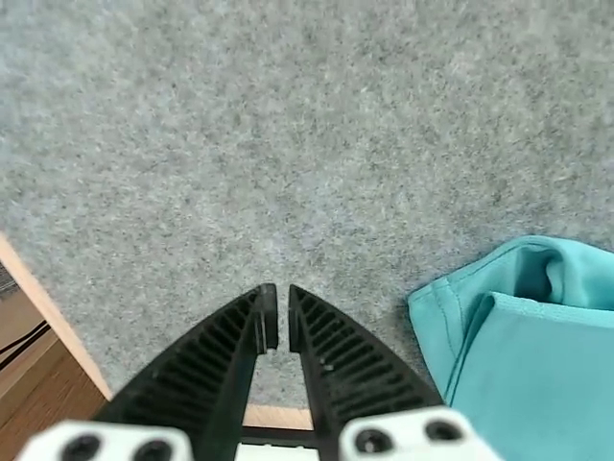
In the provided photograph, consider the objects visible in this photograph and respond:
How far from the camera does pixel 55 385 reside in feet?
1.22

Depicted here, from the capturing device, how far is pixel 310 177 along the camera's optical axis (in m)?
0.17

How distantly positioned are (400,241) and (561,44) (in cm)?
9.1

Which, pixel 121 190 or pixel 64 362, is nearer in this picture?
pixel 121 190

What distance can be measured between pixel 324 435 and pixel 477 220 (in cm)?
12.1

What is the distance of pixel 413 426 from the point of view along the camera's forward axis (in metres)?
0.07

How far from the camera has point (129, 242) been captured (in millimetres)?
179

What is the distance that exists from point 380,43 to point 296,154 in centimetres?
4.9

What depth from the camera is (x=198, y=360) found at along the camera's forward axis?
0.10 m

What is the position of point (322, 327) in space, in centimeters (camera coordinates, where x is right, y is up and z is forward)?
(0.7, -2.6, 11.2)

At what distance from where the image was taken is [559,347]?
173 mm

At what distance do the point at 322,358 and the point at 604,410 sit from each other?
0.16 m

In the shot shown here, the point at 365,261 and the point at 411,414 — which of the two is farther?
the point at 365,261

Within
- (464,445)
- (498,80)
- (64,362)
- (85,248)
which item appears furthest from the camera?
(64,362)

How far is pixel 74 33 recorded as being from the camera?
0.507 feet

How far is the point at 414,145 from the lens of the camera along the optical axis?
16.7 centimetres

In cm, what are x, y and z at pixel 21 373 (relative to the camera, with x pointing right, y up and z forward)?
(-21.8, -11.6, 34.6)

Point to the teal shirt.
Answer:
(519, 327)
